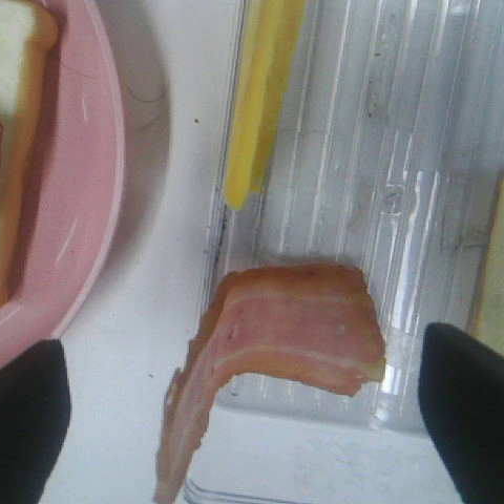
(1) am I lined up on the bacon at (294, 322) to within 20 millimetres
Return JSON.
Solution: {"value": false}
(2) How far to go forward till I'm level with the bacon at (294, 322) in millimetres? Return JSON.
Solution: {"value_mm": 74}
